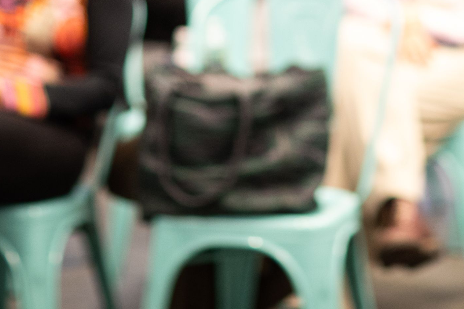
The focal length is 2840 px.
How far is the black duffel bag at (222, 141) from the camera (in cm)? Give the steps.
Endpoints: (140, 141), (327, 141)
True size ≈ 34.9 cm
Size in the image = 327 - 140 = 187 px
Distance = focal length * true size / size in the image = 2840 * 34.9 / 187 = 530.0 cm
